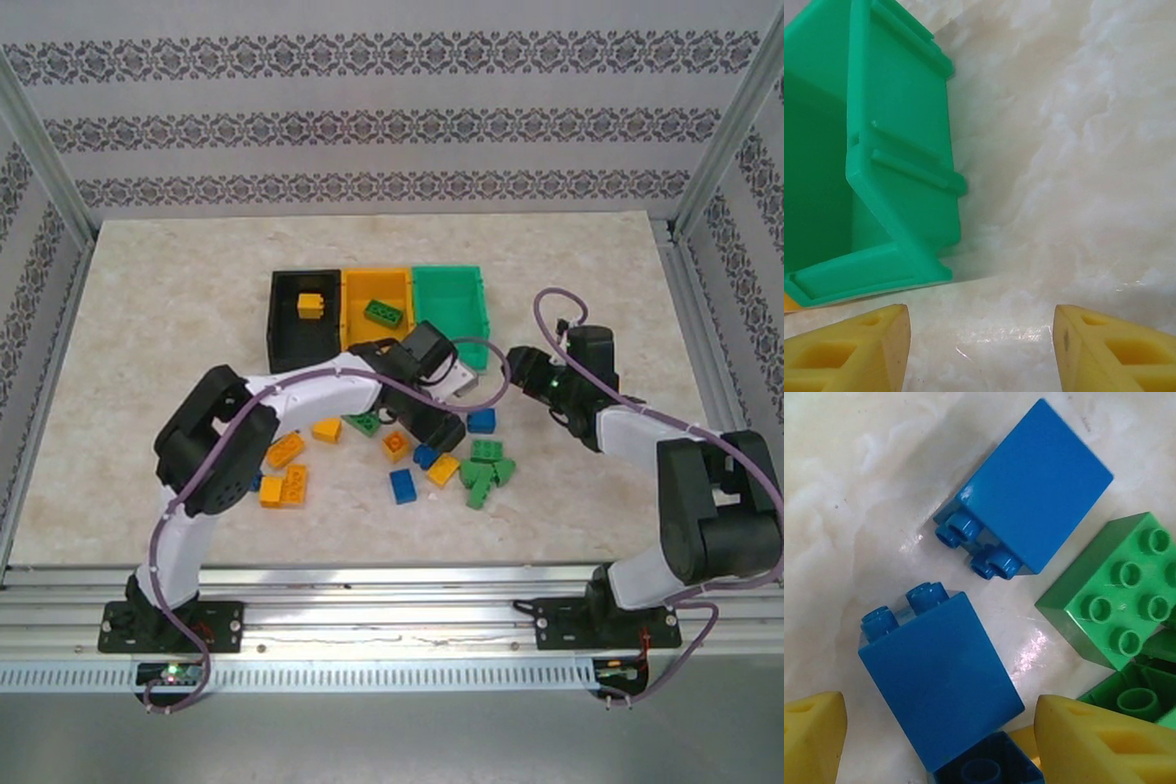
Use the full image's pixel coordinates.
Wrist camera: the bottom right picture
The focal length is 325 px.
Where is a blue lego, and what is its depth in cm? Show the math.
Pixel: (930, 667)
Opposite edges: (886, 701), (989, 640)
Span in the image = √((989 - 886)² + (701 - 640)²) = 120 px
Physical span ≈ 3.1 cm
Distance = focal length × physical span / span in the image = 325 × 3.1 / 120 = 8.4 cm
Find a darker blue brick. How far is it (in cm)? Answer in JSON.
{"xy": [989, 772], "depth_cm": 10.4}
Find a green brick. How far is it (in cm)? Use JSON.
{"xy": [1124, 589], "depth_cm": 11.0}
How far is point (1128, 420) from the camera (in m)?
0.131
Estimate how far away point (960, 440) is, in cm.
11.6
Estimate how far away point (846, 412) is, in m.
0.108
